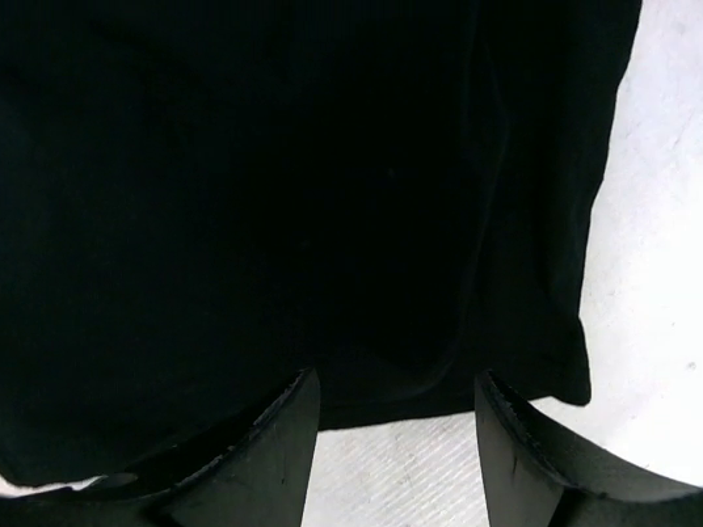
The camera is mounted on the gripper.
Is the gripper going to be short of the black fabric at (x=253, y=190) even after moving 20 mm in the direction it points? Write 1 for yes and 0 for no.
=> 1
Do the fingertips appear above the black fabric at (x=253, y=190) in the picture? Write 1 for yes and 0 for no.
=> 0.
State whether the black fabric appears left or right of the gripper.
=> Left.
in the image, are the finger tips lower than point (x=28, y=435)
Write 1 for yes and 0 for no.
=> 0.
